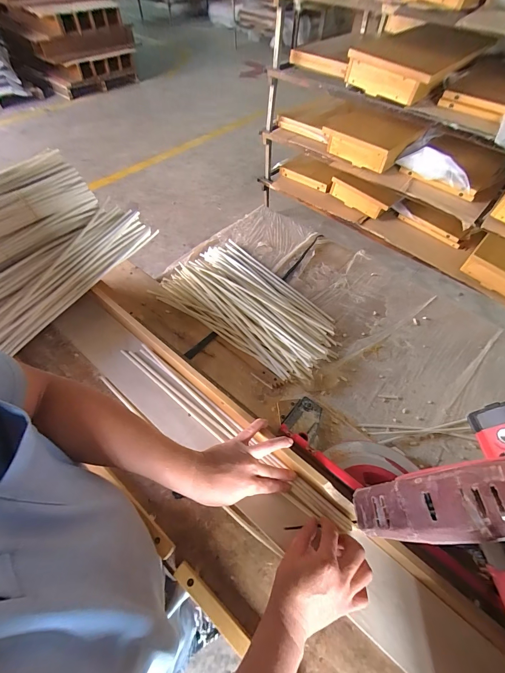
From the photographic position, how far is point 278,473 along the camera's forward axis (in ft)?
1.531

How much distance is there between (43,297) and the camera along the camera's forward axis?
23.88 inches

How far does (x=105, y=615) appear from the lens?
24.0 cm

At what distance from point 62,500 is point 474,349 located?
38.10 inches

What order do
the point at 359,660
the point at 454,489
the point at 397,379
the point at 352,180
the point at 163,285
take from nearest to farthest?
the point at 454,489
the point at 359,660
the point at 397,379
the point at 163,285
the point at 352,180

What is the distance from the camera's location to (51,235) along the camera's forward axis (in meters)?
0.649

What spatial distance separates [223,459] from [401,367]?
0.567 m

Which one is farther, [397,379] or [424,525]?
[397,379]

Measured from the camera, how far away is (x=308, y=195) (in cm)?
201.2

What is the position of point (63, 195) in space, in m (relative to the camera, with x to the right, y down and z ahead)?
(-0.408, -0.304, 0.636)

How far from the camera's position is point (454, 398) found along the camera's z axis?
0.724 metres

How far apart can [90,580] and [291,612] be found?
23.5 centimetres

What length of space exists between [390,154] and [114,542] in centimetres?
183.6

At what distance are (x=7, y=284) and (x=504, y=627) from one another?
0.949 metres

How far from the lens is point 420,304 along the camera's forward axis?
910 millimetres

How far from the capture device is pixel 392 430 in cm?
66.7

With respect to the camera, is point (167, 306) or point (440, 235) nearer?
point (167, 306)

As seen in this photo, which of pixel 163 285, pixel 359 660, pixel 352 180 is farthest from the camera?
pixel 352 180

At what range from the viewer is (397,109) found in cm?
136.3

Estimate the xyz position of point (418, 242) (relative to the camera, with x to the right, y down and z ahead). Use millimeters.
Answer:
(1023, -577, 1811)

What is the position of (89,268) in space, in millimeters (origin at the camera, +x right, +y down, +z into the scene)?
(-361, -151, 653)

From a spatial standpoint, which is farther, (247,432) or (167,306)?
(167,306)

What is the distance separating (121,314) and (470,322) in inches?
37.78
